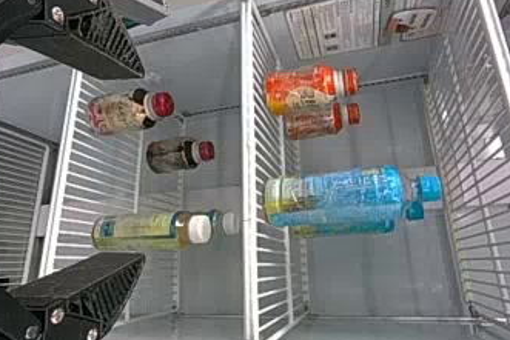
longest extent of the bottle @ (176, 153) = 0.134 meters.
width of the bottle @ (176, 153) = 0.063 meters.
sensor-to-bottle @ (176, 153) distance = 0.635 meters.
